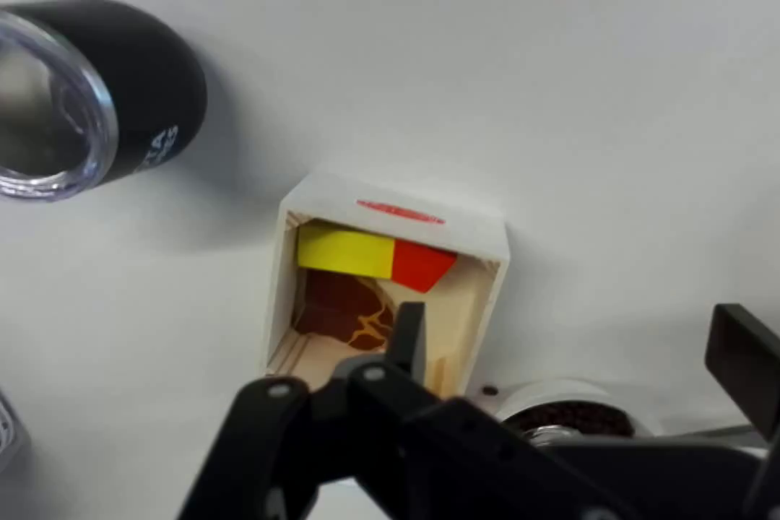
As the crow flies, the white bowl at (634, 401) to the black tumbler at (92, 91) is 39.7 cm.
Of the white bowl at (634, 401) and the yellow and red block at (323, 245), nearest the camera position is the yellow and red block.
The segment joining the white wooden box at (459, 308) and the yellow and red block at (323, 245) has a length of 11.2 cm.
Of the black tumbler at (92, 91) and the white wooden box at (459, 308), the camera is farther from the white wooden box.
